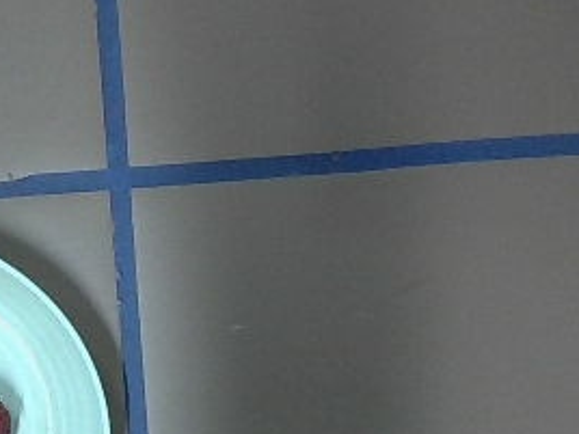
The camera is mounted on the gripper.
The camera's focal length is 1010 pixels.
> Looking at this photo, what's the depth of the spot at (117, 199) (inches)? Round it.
18
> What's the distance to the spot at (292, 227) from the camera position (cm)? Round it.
47
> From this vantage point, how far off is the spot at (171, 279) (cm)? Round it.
47
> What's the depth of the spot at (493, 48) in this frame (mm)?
470
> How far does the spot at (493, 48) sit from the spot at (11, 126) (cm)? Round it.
22
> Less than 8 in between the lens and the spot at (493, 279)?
no
